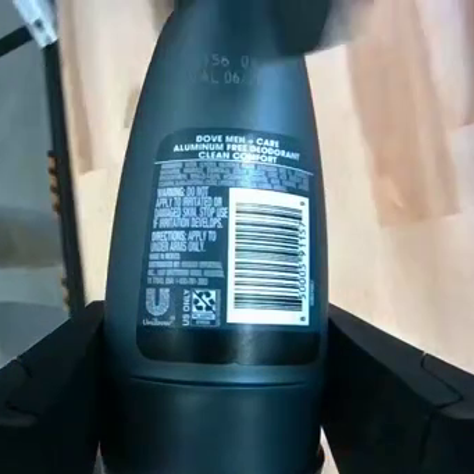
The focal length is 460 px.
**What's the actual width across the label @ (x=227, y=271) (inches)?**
Roughly 1.1 inches

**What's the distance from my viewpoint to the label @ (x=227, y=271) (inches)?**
Roughly 2.9 inches

